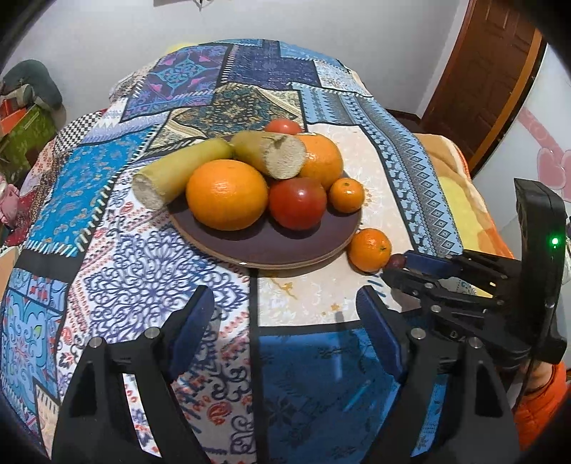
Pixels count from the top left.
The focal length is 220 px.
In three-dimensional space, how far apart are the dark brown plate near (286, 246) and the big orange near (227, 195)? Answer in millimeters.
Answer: approx. 64 mm
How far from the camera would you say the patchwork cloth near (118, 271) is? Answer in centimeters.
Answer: approx. 14.4 cm
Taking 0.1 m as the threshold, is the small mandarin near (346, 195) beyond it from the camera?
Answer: yes
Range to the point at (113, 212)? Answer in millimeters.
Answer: approx. 173 mm
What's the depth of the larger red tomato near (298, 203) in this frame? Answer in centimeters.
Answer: approx. 16.4 cm
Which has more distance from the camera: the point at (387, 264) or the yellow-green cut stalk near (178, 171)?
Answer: the point at (387, 264)
